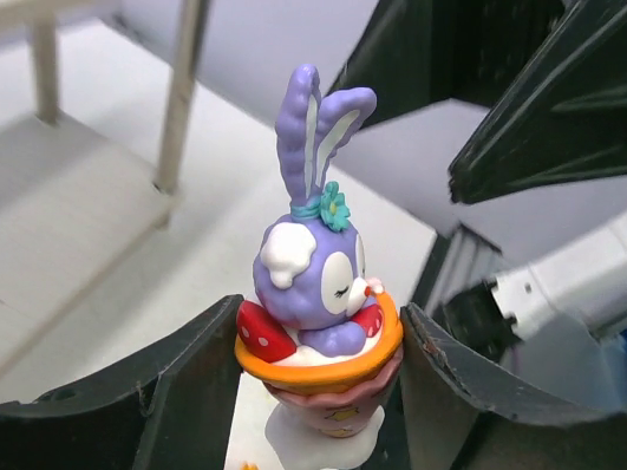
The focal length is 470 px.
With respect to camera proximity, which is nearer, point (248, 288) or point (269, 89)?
point (248, 288)

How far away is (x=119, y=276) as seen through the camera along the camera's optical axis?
53.5 centimetres

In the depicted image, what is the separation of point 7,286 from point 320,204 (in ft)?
1.35

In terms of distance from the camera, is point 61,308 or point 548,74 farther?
point 61,308

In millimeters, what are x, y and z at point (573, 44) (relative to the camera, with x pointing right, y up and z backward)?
(72, 53, -127)

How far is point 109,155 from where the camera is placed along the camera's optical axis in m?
0.56

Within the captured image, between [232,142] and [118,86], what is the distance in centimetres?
19.3

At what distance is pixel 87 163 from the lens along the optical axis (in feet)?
1.78

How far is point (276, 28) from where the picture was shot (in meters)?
0.77

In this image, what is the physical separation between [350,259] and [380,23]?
119mm

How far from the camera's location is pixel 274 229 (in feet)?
0.38

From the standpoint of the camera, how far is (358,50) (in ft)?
0.63

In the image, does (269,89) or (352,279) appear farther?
(269,89)

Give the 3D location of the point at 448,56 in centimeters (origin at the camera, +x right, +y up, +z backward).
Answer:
(6.2, 8.2, -21.4)

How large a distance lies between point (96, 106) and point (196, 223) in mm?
250

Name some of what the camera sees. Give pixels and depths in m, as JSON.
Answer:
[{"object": "bunny", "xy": [313, 287], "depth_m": 0.110}]

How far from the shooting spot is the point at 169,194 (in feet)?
1.82

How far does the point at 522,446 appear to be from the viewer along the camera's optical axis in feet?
0.16
